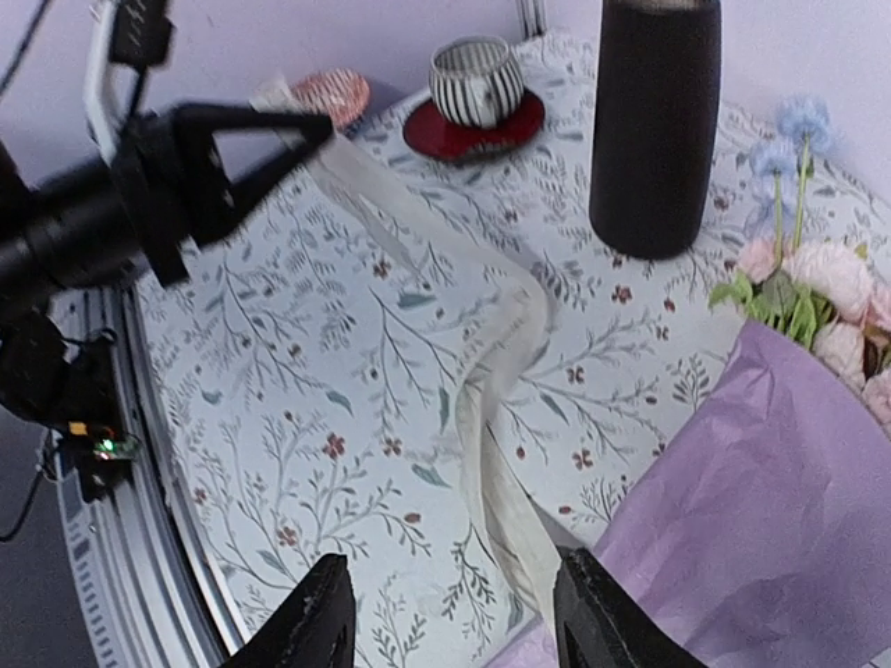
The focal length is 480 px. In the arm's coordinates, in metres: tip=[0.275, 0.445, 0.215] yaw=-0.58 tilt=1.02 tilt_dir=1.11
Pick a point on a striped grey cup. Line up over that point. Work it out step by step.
Striped grey cup: pixel (478, 89)
Where the gripper would land: (519, 589)
Error right in the image ≈ 0.009 m (as if seen from straight overhead; perspective puts the point's pixel left of the landing spot)
Error up in the image ≈ 0.411 m
Image right, in the arm's axes = (cos(yaw), sin(yaw)) = (cos(-0.58), sin(-0.58)) = (0.836, -0.548)
Image up, in the arm's axes = (-sin(yaw), cos(yaw)) = (0.548, 0.836)
Move = error right × image right + error up × image up = 0.009 × (0.836, -0.548) + 0.411 × (0.548, 0.836) = (0.233, 0.339) m
New position = tip + move = (0.275, 0.445) + (0.233, 0.339) = (0.508, 0.784) m
Distance to move = √(0.233² + 0.339²) = 0.411 m
Lined up to begin with (within 0.02 m)? 0.411 ≥ 0.02, so no
